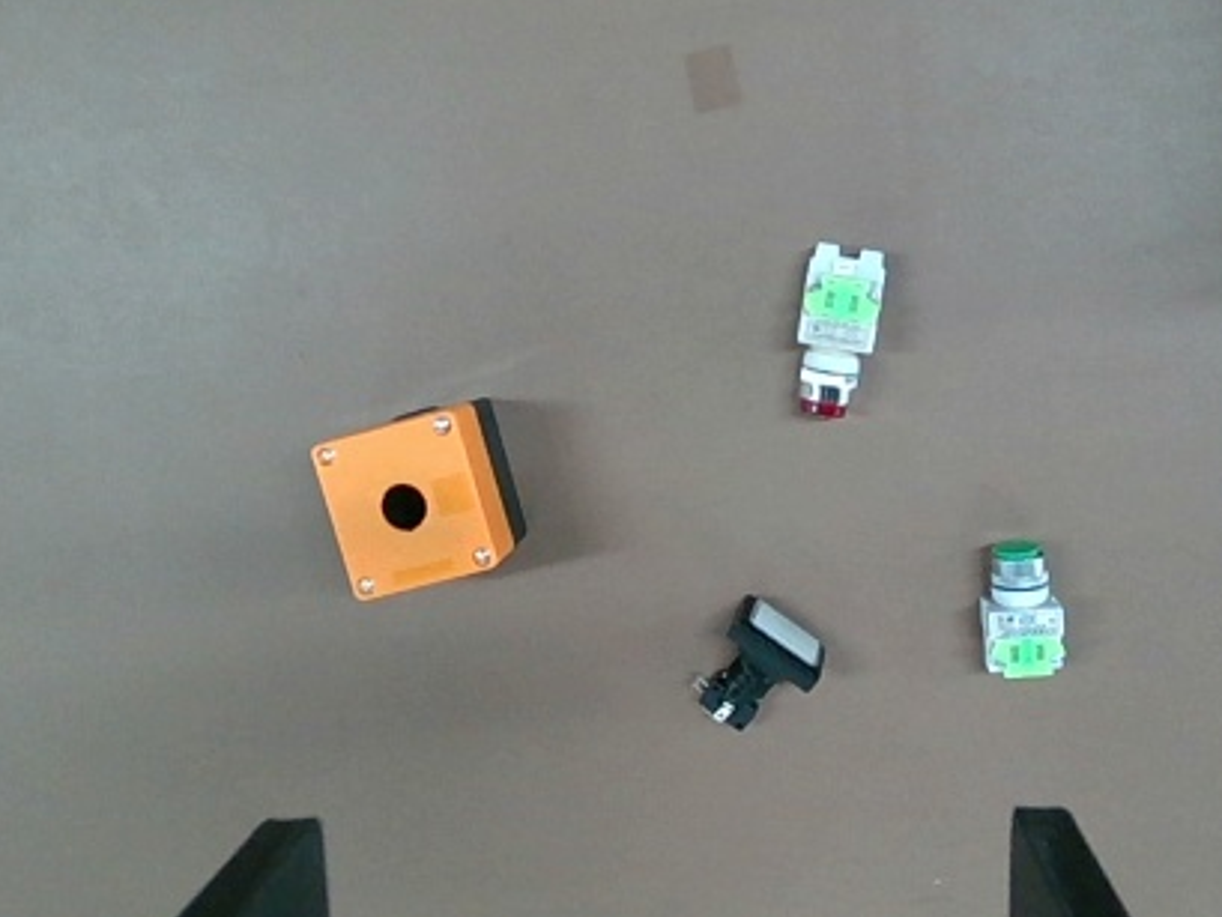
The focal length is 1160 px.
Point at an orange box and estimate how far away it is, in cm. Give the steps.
Location: (419, 491)
Edges: (331, 526), (509, 475)
Size in the image = sqrt((509 - 331)^2 + (526 - 475)^2) = 185 px
True size ≈ 8.5 cm
Distance from the camera = focal length * true size / size in the image = 1160 * 8.5 / 185 = 53.3 cm
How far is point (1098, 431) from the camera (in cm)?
58.1
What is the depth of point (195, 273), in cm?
59.0
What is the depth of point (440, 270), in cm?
58.5
